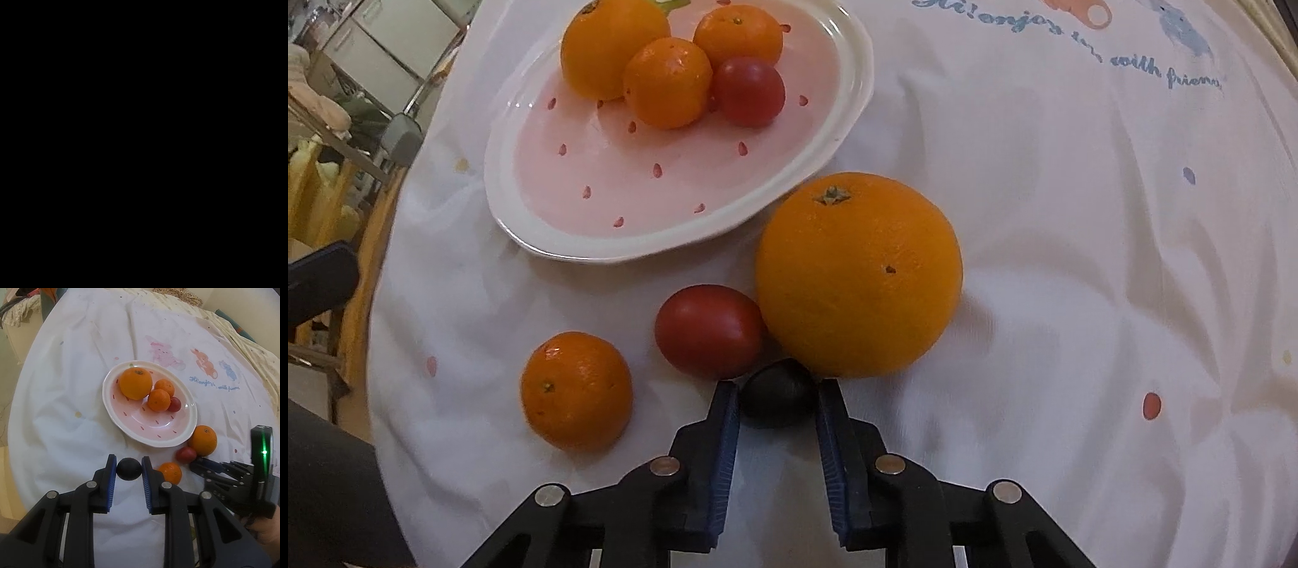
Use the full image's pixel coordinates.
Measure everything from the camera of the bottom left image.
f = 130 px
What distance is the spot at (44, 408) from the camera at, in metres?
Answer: Roughly 0.167 metres.
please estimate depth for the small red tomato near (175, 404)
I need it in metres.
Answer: Roughly 0.258 metres.
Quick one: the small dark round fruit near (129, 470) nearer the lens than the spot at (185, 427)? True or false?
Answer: True.
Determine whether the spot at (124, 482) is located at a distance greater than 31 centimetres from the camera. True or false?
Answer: False.
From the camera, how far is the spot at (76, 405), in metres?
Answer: Roughly 0.195 metres.
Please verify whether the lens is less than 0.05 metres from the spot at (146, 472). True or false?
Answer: False.
